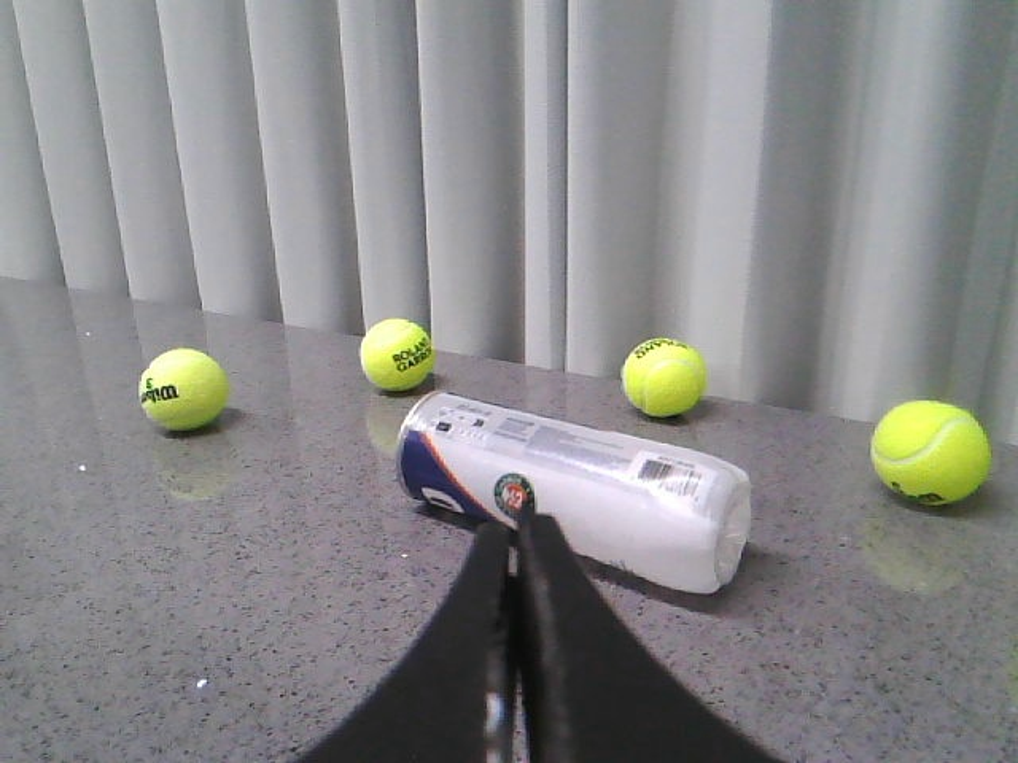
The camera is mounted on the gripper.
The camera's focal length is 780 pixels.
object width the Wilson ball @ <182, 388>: 6.5 centimeters.
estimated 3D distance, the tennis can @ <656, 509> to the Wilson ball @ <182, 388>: 40.2 centimeters.
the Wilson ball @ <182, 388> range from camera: 62.2 centimeters.
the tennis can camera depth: 40.3 centimeters.
